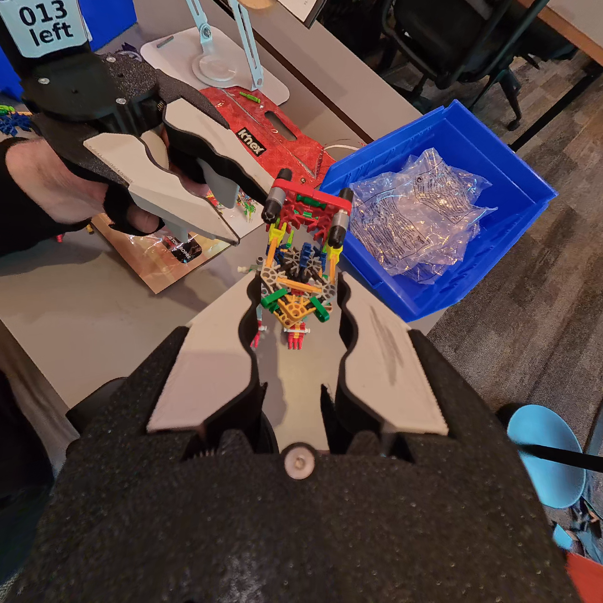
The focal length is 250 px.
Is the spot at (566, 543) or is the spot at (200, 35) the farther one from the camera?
The spot at (566, 543).

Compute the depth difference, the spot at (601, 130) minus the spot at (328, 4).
0.39 m.

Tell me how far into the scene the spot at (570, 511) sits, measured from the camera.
1.05 m.

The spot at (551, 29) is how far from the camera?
1.38 m.

